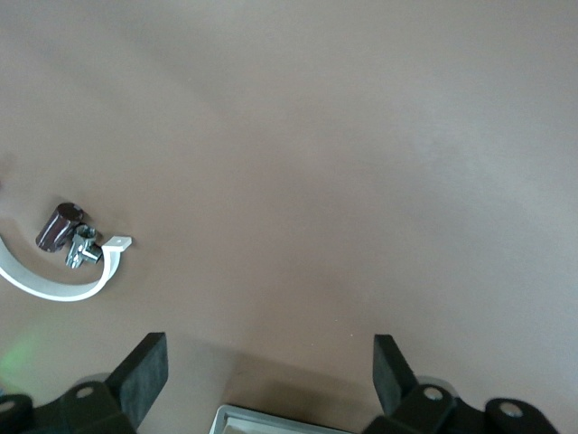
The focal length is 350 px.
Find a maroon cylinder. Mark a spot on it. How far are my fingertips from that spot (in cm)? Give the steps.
Where the fingertips would meet: pixel (269, 353), depth ~ 16.4 cm
Maroon cylinder: pixel (67, 216), depth ~ 40.5 cm
Forward = object depth - fingertip depth = 40.5 - 16.4 = 24.1 cm
Right of the fingertips ~ -25.2 cm
Down from the fingertips ~ -6.7 cm
Total distance = sqrt(forward**2 + right**2 + down**2) = sqrt(24.1**2 + (-25.2)**2 + (-6.7)**2) = 35.5 cm
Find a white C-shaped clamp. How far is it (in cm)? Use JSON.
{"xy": [49, 289], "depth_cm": 46.6}
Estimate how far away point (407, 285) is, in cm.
45.9
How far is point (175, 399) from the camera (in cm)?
57.9
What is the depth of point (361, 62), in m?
0.338
